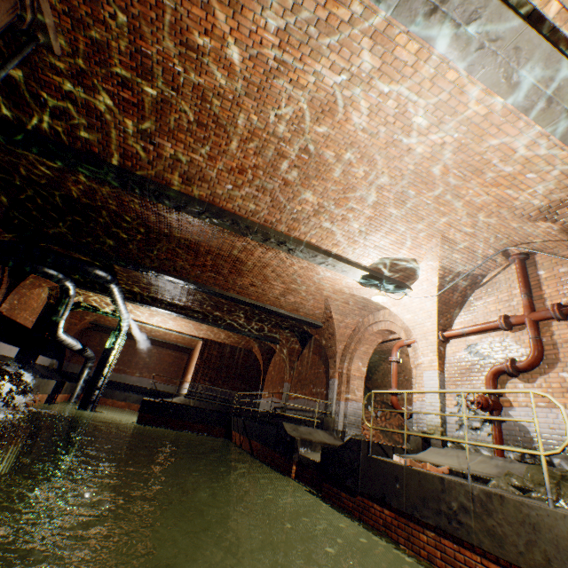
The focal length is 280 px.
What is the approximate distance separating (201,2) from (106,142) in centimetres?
331

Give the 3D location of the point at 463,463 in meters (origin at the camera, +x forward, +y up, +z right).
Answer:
(5.78, -3.66, 3.66)

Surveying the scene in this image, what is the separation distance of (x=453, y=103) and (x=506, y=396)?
19.4ft

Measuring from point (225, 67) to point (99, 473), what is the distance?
916 inches

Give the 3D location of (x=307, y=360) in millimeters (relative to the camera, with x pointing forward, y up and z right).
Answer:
(15242, -4120, 1262)

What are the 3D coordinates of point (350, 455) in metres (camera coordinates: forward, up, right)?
(6.50, -3.93, 1.51)

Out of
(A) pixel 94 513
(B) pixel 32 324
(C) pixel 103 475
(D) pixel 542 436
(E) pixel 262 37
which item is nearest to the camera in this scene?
(E) pixel 262 37

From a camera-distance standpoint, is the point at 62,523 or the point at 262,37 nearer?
the point at 262,37

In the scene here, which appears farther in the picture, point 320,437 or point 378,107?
point 320,437

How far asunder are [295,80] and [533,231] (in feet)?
18.0

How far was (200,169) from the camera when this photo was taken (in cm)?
584

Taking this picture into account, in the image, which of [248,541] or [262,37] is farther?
[248,541]

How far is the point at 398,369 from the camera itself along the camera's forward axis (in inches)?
604

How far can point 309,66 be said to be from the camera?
12.6ft

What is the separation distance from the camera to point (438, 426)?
7070 millimetres

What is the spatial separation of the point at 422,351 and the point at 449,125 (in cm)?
607

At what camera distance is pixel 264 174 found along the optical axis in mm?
5781

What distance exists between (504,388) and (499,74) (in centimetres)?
599

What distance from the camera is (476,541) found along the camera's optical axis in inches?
149

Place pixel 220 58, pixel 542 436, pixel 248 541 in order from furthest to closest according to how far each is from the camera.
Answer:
pixel 248 541 → pixel 542 436 → pixel 220 58

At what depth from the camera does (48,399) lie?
15633 millimetres

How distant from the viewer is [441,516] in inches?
169

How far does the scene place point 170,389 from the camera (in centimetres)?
2686
